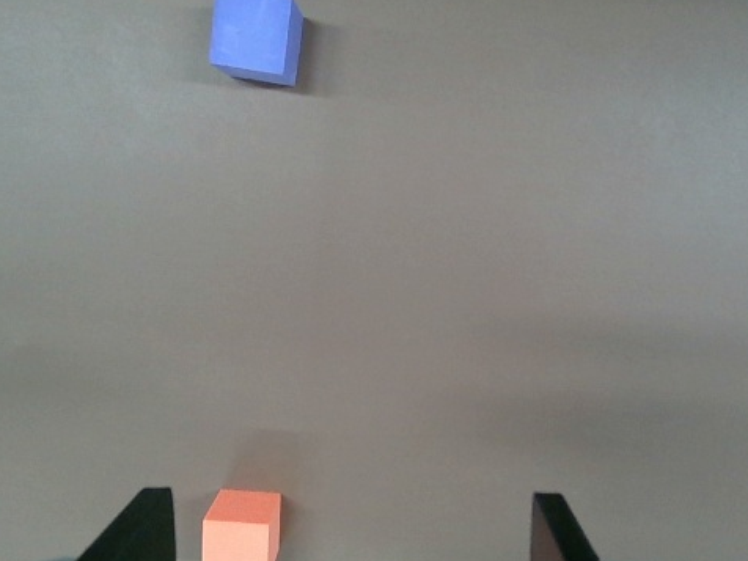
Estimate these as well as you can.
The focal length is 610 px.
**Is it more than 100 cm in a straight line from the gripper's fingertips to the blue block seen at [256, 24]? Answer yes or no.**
no

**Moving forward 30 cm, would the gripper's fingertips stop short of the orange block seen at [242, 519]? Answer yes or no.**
yes

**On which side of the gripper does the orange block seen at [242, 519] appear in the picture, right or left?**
left

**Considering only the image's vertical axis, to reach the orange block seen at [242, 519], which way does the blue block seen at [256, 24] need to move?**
down

